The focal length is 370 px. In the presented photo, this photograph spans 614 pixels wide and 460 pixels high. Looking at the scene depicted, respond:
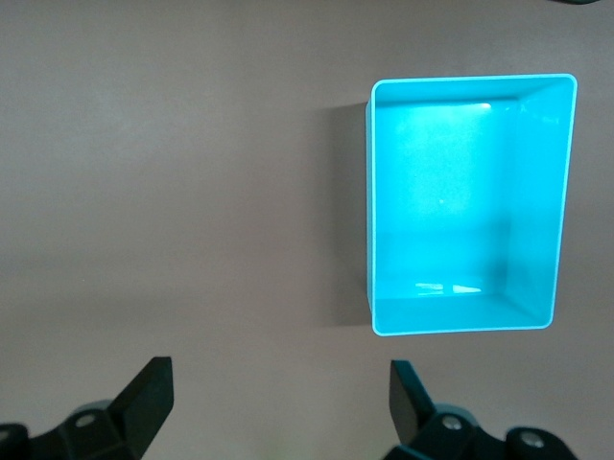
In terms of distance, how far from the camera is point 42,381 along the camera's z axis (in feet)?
1.983

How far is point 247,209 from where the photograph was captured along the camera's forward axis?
1.812 ft

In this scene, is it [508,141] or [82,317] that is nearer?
[508,141]

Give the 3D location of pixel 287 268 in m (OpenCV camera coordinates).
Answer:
(-0.034, 0.057, 0.571)

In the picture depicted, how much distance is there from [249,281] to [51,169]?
0.333 m

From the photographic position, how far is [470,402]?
623 mm

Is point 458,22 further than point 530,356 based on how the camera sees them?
No

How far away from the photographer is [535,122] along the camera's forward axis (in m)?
0.505

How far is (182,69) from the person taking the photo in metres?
0.512

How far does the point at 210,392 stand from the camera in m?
0.612

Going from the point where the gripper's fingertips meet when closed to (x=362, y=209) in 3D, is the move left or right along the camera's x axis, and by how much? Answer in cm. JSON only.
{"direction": "right", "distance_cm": 8.9}

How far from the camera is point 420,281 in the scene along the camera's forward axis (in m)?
0.577

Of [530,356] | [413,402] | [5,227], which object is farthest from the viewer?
[530,356]

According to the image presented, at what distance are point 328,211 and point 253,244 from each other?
0.124m

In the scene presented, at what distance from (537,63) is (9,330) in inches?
35.15

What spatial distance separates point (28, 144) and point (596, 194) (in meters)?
0.840

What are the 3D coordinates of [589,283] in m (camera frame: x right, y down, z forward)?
(0.444, 0.082, 0.583)

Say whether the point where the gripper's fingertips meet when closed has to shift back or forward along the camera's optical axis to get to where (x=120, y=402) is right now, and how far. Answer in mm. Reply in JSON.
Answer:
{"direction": "back", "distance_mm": 48}

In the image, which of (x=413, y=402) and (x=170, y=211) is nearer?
(x=413, y=402)

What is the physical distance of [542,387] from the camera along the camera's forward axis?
61.9cm

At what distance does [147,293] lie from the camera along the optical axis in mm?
577

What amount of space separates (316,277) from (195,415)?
0.317 m

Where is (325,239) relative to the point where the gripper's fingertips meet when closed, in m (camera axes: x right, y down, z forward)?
(0.035, -0.048, 0.399)

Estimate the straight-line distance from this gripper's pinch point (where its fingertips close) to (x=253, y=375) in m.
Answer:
0.484

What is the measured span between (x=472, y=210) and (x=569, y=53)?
0.251 m

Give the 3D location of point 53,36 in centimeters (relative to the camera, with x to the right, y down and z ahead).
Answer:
(-34.9, -26.5, 50.1)

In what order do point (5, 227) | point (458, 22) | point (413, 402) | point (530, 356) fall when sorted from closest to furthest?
1. point (413, 402)
2. point (458, 22)
3. point (5, 227)
4. point (530, 356)
